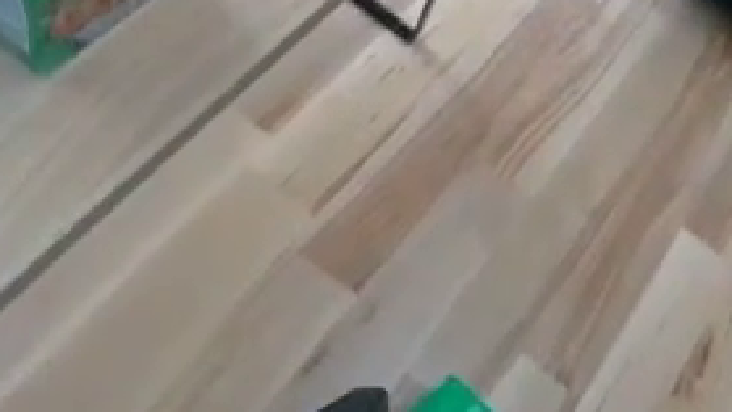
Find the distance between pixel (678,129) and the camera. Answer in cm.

56.2 cm

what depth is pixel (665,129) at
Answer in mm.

560 mm

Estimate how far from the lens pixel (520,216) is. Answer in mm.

502 mm

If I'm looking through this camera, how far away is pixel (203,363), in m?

0.426 m

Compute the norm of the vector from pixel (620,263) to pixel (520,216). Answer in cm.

6.9 cm

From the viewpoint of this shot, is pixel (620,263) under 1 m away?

Yes

